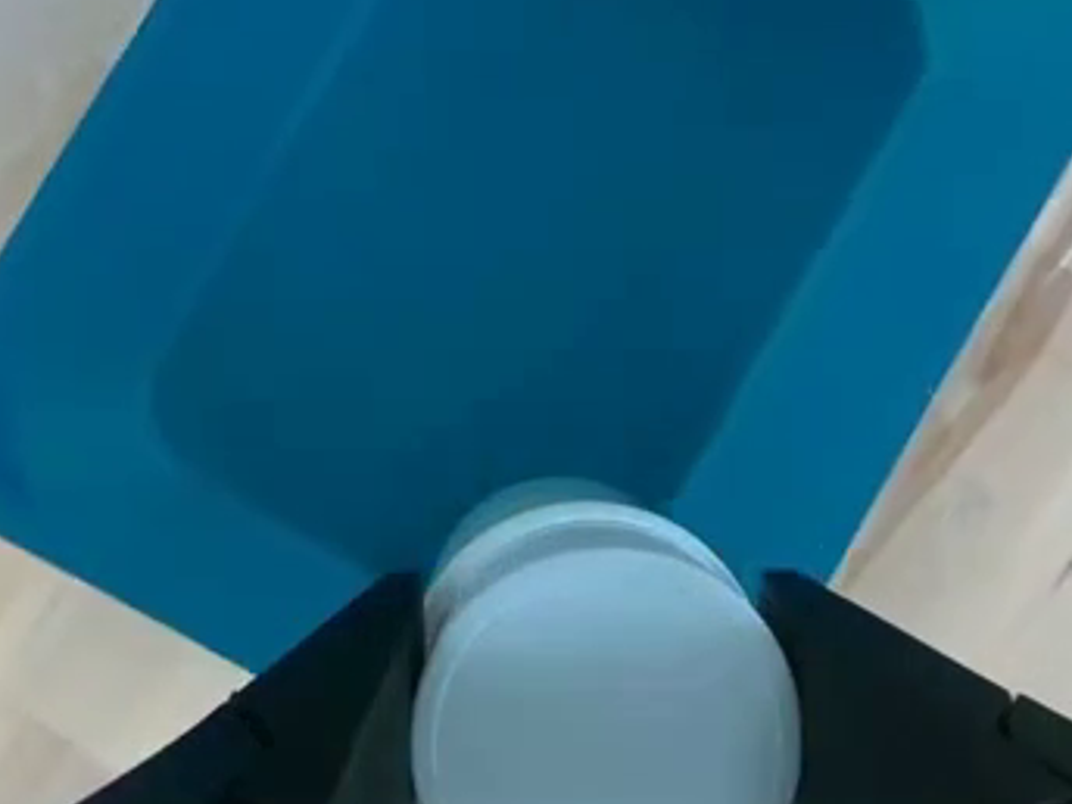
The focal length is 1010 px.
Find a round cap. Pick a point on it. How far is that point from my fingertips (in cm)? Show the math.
Where the fingertips would meet: pixel (617, 625), depth ≈ 10.9 cm
Round cap: pixel (603, 712), depth ≈ 8.8 cm
Ahead = object depth − fingertip depth = 8.8 − 10.9 = -2.1 cm
Right of the fingertips ≈ -0.3 cm
Down from the fingertips ≈ 0.4 cm
Distance = √(ahead² + right² + down²) = √((-2.1)² + (-0.3)² + 0.4²) = 2.2 cm
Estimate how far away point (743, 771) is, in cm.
8.8
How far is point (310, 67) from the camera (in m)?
0.204
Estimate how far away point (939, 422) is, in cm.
21.7
